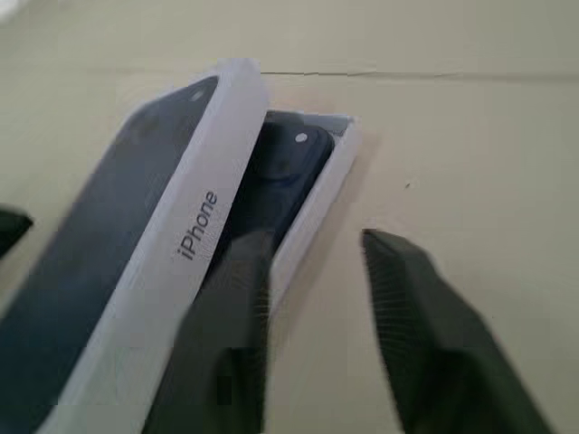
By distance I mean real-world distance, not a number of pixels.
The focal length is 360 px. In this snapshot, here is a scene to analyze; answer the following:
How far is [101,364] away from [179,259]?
0.041 m

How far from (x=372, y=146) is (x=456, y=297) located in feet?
0.470

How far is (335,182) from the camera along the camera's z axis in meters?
0.177

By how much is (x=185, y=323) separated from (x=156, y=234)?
6.7 cm

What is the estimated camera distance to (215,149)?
145 millimetres

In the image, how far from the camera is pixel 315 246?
6.74 inches

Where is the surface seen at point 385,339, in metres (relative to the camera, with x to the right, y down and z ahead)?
(0.022, 0.028, 0.080)

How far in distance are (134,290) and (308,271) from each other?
0.247 ft

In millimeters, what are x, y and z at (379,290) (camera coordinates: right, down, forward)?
(23, 18, 86)

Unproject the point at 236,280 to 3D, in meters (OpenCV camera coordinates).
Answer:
(-0.010, 0.013, 0.070)

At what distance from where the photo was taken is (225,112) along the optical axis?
0.151 meters

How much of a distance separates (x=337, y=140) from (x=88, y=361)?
0.146 m

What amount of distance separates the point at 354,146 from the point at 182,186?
96 mm

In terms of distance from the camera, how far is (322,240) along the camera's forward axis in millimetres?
172

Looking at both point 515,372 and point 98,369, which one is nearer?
point 515,372

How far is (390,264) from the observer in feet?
0.262

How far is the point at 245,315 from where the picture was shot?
0.205 feet

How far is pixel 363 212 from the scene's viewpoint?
17.5 centimetres

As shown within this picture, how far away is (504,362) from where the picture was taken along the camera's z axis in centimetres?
6.1
